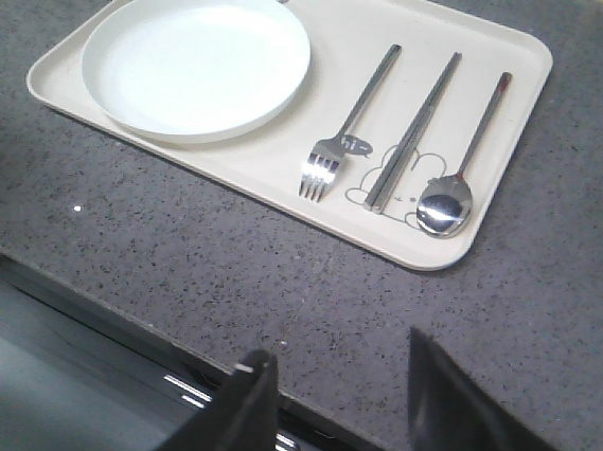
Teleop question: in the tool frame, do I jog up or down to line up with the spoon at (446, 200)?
Down

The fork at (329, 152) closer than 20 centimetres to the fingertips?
No

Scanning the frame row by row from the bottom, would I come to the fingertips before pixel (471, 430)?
No

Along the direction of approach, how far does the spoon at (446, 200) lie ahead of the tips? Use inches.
Roughly 10.1 inches

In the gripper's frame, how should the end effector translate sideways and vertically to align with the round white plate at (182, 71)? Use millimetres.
Left 133 millimetres, up 51 millimetres

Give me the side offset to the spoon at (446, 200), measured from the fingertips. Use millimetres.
Right 73 millimetres

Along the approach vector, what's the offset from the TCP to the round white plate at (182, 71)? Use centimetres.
Roughly 36.0 centimetres

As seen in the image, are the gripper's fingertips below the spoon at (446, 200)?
Yes

